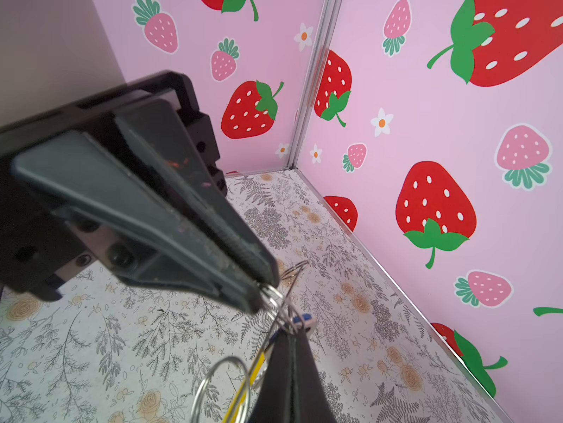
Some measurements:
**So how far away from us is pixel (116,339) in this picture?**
39.8 centimeters

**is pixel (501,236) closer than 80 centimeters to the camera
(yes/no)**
yes

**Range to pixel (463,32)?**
41.0 centimeters

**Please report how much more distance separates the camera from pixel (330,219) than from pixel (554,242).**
36.5 centimeters

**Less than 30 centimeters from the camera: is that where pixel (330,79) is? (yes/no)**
no

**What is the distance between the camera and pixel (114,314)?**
42.3 centimeters

